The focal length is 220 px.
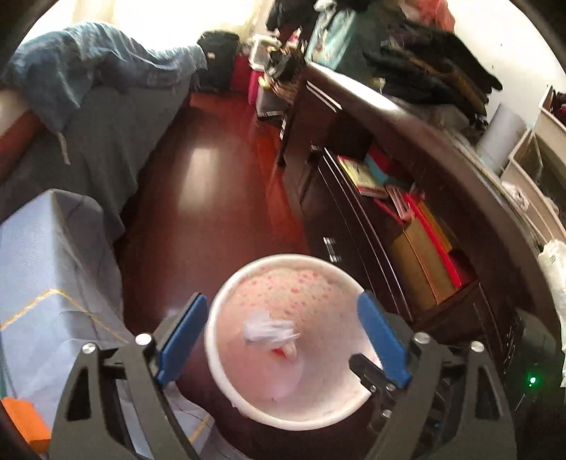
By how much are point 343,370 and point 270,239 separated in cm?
62.9

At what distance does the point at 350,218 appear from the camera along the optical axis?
0.569 m

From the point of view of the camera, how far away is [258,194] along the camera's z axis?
102.1 cm

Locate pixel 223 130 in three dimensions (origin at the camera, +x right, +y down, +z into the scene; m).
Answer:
(-0.426, -0.742, 1.373)

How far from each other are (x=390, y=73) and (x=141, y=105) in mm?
776

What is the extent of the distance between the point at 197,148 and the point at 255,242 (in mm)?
749

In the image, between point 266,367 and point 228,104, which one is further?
point 228,104

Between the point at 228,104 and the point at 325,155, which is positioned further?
the point at 228,104

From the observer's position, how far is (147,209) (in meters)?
0.776

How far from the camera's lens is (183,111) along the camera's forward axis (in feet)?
4.720

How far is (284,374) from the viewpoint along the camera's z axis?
14.24 inches

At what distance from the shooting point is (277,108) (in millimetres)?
1554

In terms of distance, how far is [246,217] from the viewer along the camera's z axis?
0.907 meters

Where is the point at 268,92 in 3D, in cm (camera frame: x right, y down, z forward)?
(-12.2, -113.2, 146.4)

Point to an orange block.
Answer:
(25, 421)

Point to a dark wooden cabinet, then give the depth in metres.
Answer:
(407, 248), 0.488 metres

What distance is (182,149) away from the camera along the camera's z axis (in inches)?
43.65

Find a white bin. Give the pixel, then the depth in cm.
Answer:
(248, 283), 27.1 cm

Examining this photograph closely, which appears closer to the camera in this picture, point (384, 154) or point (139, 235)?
point (384, 154)

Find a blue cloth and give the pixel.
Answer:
(46, 283)

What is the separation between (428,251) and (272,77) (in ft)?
4.488
